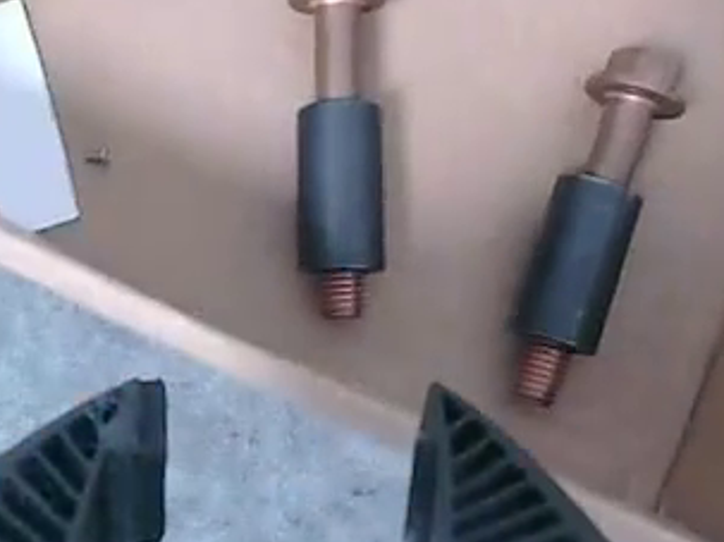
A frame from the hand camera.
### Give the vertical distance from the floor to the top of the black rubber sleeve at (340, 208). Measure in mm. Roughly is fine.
16 millimeters

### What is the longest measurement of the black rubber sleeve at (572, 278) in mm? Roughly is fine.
34 millimeters

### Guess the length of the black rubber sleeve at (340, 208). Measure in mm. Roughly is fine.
35 millimeters

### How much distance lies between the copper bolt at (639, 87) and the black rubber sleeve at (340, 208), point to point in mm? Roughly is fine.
66 millimeters

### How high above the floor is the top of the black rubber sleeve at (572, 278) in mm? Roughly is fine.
18 millimeters

